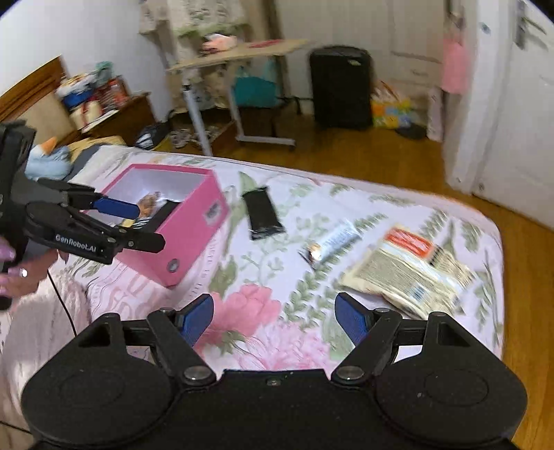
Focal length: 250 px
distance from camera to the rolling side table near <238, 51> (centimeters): 88.7
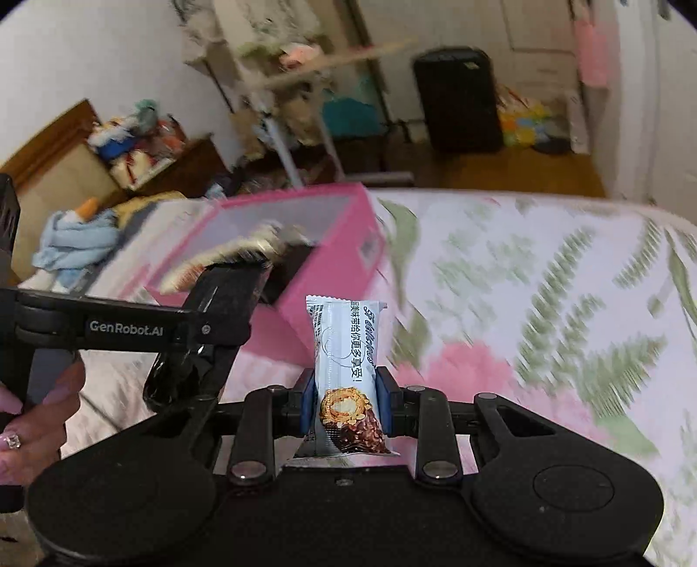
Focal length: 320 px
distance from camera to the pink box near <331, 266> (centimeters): 33.6
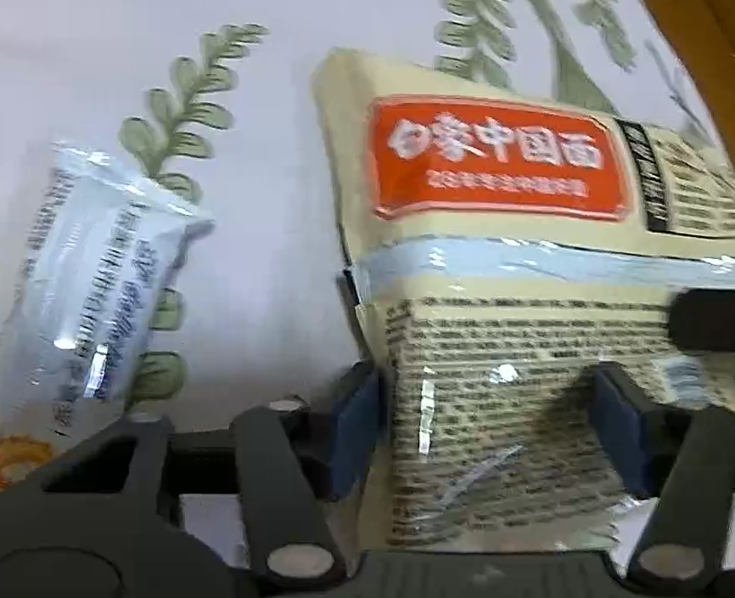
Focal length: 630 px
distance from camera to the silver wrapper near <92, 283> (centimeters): 13.7
